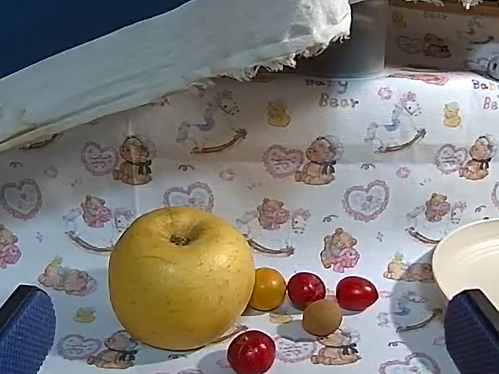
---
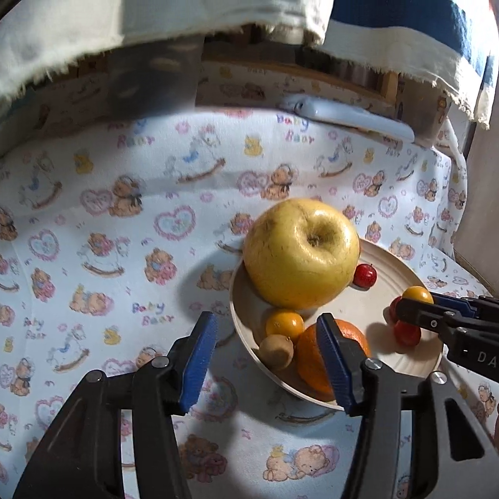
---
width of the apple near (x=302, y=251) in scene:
8.6 cm
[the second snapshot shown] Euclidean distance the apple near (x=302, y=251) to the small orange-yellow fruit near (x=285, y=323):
5.1 cm
